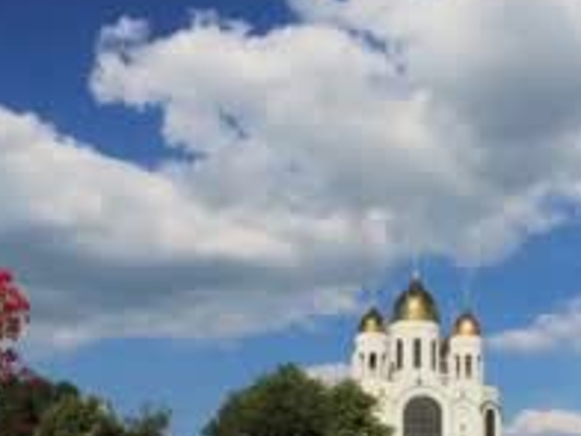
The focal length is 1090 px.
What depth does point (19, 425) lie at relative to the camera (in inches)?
2388

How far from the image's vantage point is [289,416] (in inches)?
2292

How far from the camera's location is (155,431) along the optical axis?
60.3 meters

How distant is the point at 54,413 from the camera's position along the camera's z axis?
56.3 meters
